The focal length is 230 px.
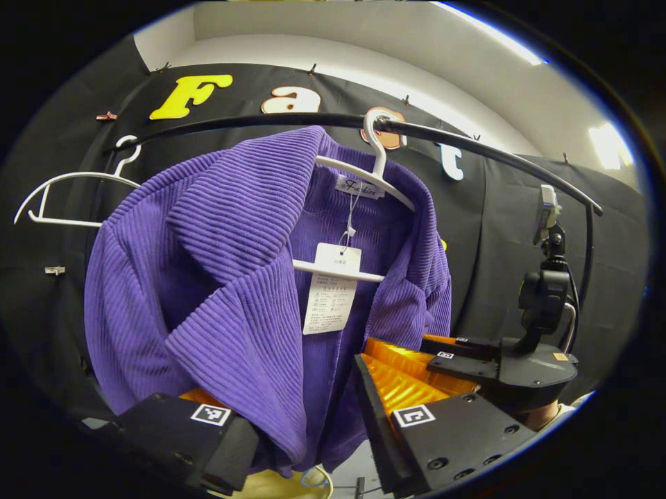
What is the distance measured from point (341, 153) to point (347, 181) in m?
0.03

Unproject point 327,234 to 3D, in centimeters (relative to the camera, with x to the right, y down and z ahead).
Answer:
(-0.5, -1.4, 18.1)

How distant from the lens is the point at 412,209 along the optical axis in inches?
7.82

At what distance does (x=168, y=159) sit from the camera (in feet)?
1.77

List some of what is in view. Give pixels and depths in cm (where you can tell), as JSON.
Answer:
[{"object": "rail", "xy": [470, 146], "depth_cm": 17.1}, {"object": "purple jacket", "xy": [233, 278]}]

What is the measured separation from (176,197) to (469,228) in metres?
1.02

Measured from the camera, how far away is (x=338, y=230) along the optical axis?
0.18 m

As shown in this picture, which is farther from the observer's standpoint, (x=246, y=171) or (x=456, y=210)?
(x=456, y=210)

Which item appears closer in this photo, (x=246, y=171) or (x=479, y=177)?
(x=246, y=171)

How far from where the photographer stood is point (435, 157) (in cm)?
82.3

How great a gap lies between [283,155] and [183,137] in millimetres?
764

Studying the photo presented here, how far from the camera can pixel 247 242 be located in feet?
0.32

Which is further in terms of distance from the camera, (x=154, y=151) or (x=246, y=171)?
(x=154, y=151)

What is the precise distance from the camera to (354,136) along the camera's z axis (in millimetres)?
757

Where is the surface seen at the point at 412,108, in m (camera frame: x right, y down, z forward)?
(0.411, -0.790, 0.839)

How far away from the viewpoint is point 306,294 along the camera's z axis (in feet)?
0.56

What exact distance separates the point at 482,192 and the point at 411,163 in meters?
0.42

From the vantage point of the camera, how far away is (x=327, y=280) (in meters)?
0.18
